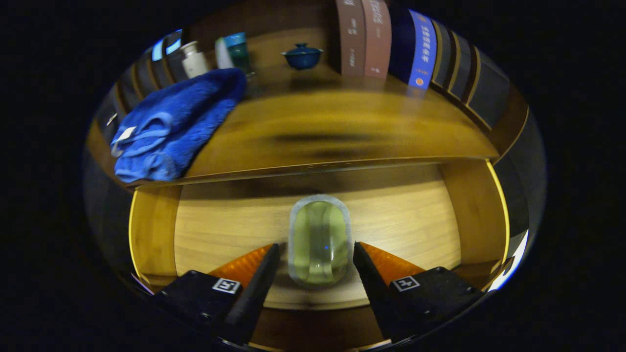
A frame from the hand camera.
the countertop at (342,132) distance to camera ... 0.12m
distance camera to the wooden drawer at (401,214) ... 0.19m
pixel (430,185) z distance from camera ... 0.21m
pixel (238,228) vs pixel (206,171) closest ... pixel (206,171)
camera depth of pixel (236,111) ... 0.15m
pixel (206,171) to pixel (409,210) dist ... 0.24m
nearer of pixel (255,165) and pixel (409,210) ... pixel (255,165)
